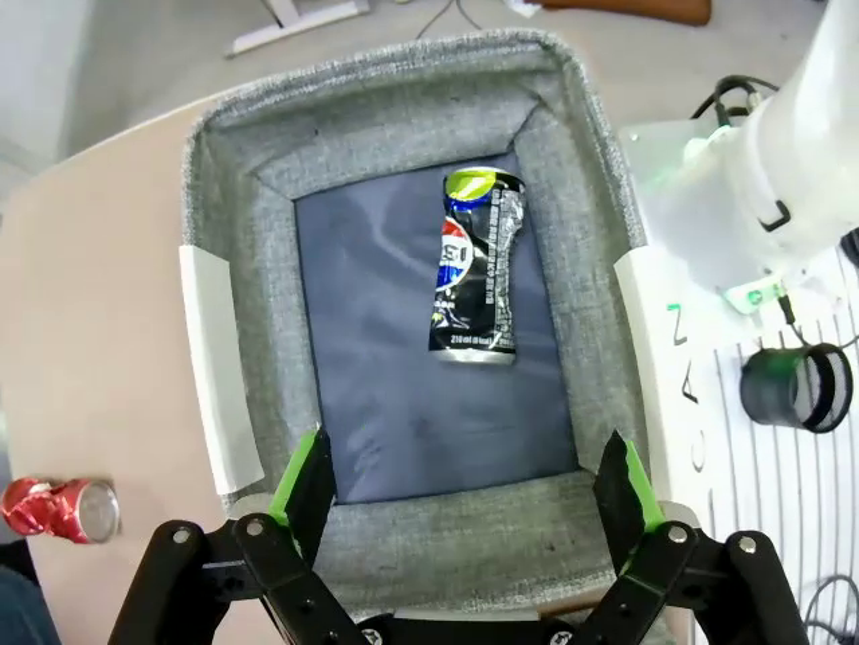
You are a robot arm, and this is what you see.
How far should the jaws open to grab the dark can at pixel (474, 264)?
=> I'd estimate 41 mm.
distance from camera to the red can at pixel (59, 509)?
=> It's about 288 mm away.
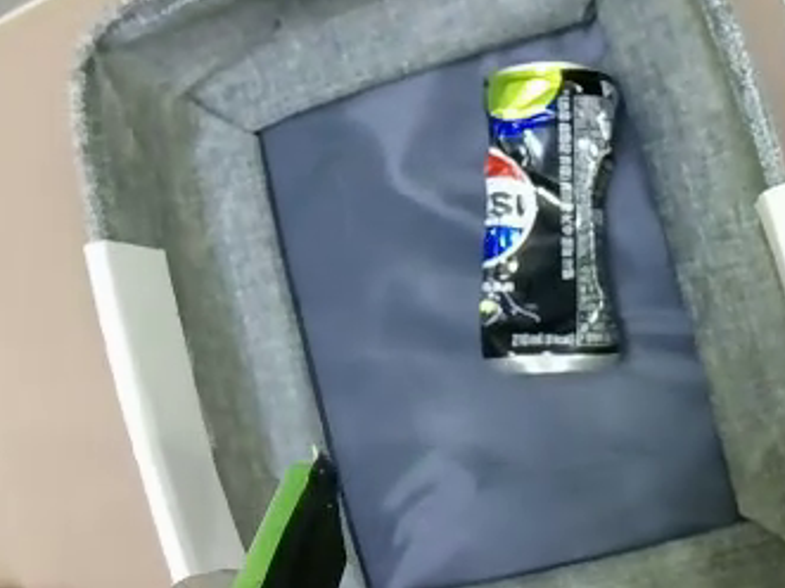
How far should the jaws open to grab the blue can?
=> I'd estimate 43 mm.
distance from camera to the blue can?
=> It's about 307 mm away.
